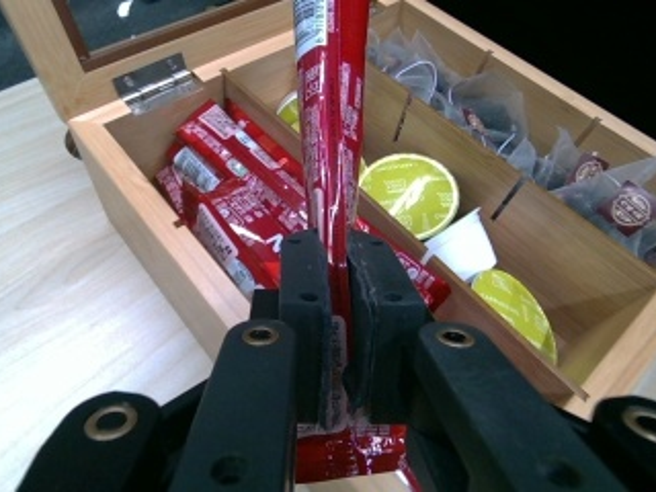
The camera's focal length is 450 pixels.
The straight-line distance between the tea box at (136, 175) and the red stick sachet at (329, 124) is 4.2in.
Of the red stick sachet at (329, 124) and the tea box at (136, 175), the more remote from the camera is the tea box.
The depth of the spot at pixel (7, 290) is 8.7in.
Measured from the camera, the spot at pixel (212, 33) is 8.9in away.
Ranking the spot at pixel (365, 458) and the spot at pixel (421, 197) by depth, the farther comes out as the spot at pixel (421, 197).
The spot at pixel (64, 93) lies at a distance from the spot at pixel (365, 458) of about 7.8in.
